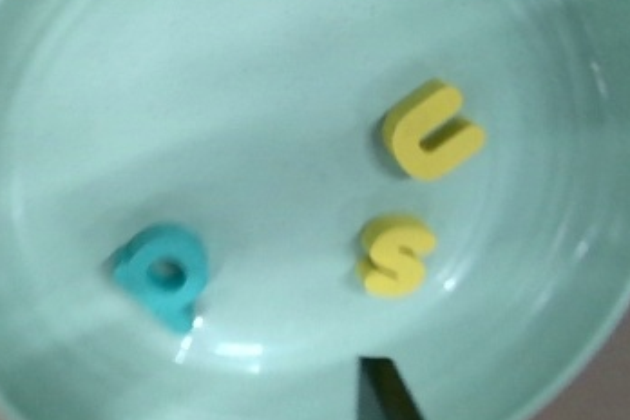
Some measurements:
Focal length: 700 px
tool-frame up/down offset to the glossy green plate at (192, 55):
0.07 meters up
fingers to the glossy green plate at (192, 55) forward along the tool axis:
0.03 meters
